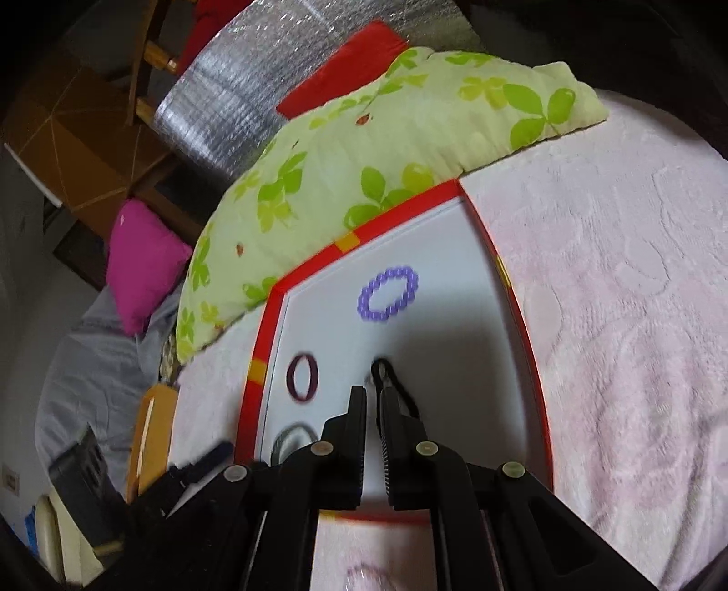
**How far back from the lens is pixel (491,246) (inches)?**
Seen from the camera, pixel (491,246) lies at a depth of 7.1 in.

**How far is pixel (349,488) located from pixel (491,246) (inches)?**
The actual distance between pixel (349,488) and pixel (491,246) is close to 6.9 in.

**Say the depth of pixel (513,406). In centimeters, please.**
From the lens, pixel (513,406) is about 14.2 cm away.

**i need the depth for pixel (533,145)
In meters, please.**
Pixel (533,145) lies at roughly 0.237 m from the camera.

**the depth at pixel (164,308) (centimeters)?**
In camera coordinates, pixel (164,308) has a depth of 68.3 cm.

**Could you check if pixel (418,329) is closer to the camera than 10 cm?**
No

